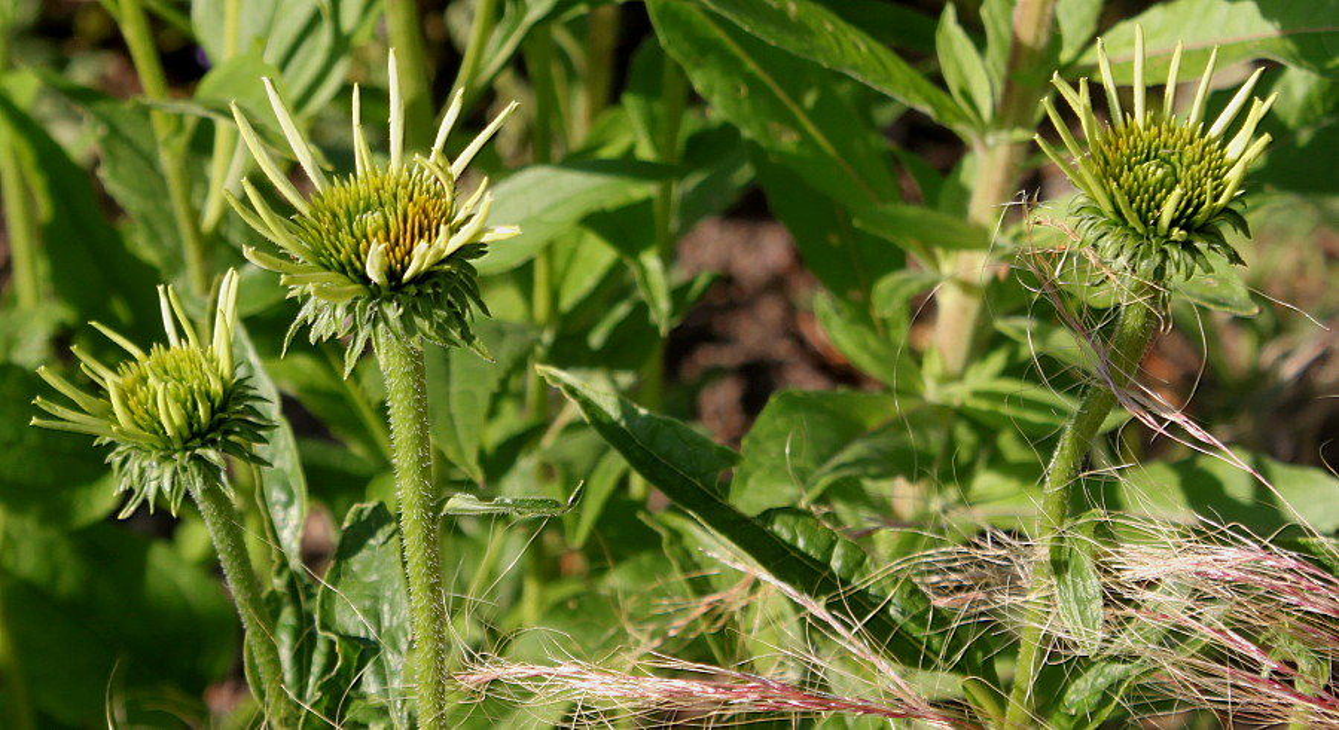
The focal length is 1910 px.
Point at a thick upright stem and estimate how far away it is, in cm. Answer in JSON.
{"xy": [244, 592], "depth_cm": 36.5}
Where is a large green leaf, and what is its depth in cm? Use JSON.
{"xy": [752, 537], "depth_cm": 38.1}
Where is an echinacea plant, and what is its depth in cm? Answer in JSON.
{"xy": [179, 440], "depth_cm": 34.4}
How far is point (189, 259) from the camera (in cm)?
49.1
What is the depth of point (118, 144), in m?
0.49
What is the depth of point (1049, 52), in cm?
45.0
